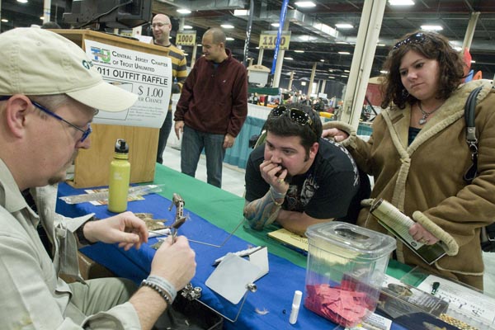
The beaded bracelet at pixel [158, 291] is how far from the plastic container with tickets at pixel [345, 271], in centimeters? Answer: Roughly 46.4 centimeters.
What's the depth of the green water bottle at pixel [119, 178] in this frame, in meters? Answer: Somewhere near 1.428 meters.
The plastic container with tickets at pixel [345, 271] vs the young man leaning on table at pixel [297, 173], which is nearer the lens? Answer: The plastic container with tickets sits closer.
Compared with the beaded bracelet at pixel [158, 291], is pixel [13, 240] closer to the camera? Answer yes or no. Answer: Yes.
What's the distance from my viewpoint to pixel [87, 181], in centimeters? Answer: About 165.8 centimeters from the camera.
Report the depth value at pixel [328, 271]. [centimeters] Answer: Estimated at 106.4 centimeters.
